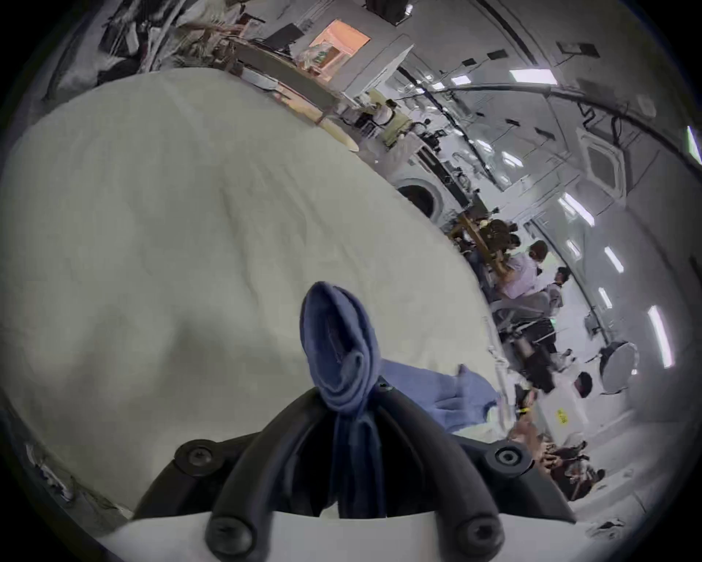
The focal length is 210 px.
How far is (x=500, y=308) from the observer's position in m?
1.365

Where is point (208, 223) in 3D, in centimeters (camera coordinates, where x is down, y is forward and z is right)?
(-7.1, 21.1, -17.5)

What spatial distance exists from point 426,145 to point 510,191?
638.8cm

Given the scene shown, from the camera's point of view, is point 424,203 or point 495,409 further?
point 424,203

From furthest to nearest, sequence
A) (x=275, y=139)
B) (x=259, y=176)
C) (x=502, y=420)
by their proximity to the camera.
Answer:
1. (x=502, y=420)
2. (x=275, y=139)
3. (x=259, y=176)

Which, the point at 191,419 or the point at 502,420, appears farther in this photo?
the point at 502,420

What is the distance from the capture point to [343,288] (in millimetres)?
322

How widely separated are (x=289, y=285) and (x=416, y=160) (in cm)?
126.8

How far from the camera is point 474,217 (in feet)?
5.721

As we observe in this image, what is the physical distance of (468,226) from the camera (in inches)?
55.70

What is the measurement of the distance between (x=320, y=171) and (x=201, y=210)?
0.363 m

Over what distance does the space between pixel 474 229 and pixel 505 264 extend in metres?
0.443

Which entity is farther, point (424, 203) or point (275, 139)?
point (424, 203)

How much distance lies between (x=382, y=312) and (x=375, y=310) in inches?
0.82

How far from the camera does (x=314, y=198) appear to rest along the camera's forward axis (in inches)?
15.80

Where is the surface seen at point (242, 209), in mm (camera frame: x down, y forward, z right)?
(-103, 258, -155)

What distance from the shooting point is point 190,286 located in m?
0.169

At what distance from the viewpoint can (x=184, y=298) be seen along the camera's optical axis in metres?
0.160

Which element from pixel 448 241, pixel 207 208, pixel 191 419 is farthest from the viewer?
pixel 448 241

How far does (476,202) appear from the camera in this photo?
1627 millimetres

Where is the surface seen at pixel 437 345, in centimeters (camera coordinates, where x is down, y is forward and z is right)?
(14.7, 43.9, 19.8)

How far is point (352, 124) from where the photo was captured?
475.1 centimetres

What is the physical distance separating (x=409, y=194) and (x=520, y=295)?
1130mm
